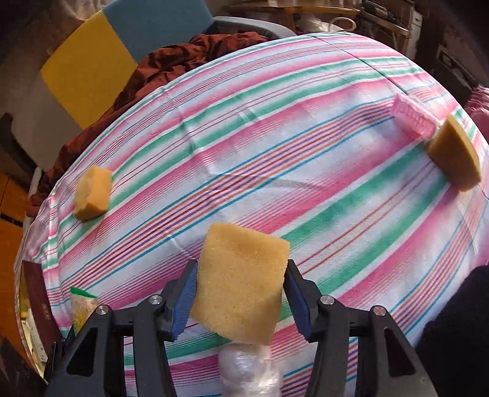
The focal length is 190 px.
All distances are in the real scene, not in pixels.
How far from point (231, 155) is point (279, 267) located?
12.1 centimetres

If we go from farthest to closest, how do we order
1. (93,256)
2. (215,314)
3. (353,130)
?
(93,256) → (353,130) → (215,314)

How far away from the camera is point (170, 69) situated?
35.2 centimetres

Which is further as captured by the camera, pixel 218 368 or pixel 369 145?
pixel 369 145

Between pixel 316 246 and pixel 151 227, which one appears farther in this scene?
pixel 151 227

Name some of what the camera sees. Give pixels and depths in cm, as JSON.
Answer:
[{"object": "yellow sponge block", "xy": [241, 283], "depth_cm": 10.0}]

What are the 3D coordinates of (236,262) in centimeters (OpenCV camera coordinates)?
(-0.3, 2.8, 10.5)

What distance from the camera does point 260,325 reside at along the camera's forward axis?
91 millimetres

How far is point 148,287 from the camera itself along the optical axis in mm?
151

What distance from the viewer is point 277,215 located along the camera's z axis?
0.147 m

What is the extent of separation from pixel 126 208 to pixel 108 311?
0.156 metres

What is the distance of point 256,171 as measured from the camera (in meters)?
0.165

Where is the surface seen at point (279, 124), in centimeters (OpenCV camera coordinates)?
(4.1, -9.4, 17.8)

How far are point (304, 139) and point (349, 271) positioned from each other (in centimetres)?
12.7

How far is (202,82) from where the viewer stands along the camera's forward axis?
0.780 ft

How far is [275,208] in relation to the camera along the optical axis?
15.0 centimetres

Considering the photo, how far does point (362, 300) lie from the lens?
0.348 ft

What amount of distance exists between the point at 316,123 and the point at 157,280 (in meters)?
0.220
